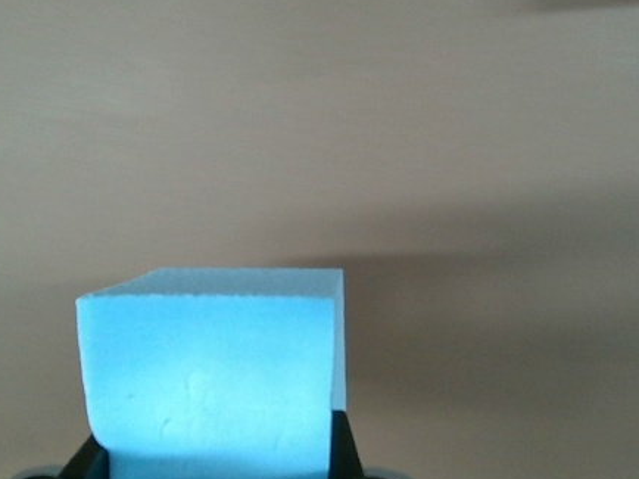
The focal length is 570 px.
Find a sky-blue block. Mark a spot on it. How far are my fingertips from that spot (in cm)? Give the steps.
Where the fingertips would meet: pixel (229, 438), depth ≈ 16.4 cm
Sky-blue block: pixel (212, 367), depth ≈ 12.5 cm
Ahead = object depth − fingertip depth = 12.5 − 16.4 = -3.9 cm
Right of the fingertips ≈ -0.1 cm
Down from the fingertips ≈ -3.0 cm
Total distance = √(ahead² + right² + down²) = √((-3.9)² + (-0.1)² + (-3.0)²) = 4.9 cm
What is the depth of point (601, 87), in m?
0.241
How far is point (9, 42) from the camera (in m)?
0.265
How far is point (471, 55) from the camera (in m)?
0.245
